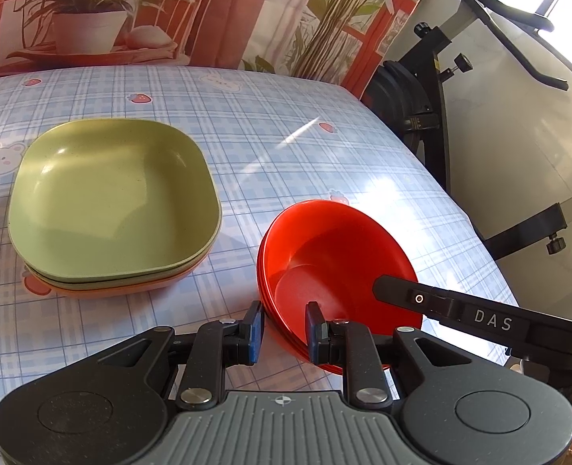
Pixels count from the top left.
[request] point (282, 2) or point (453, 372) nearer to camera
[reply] point (453, 372)
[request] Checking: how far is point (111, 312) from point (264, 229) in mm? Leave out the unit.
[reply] 144
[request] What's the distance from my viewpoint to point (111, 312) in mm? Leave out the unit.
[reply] 164
